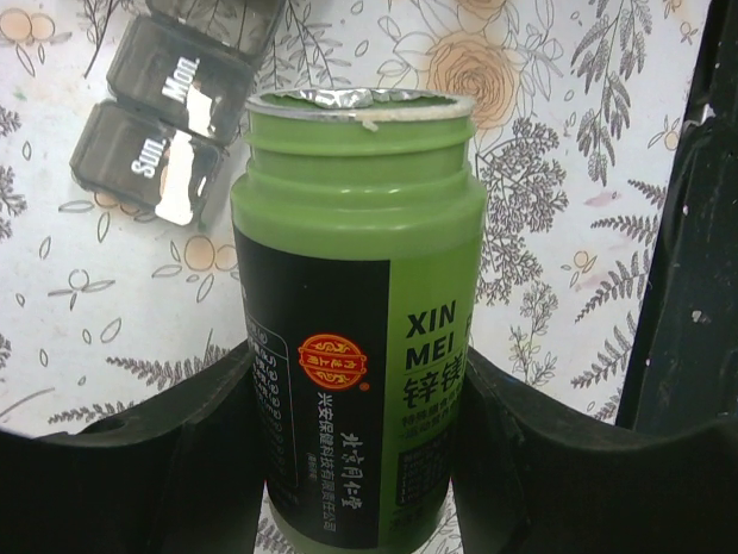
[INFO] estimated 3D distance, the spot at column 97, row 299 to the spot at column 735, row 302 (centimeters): 29.0
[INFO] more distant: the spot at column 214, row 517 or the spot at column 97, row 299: spot at column 97, row 299
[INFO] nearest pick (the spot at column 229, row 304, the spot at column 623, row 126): spot at column 229, row 304
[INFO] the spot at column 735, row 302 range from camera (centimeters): 23.5
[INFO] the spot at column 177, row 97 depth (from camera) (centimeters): 14.5
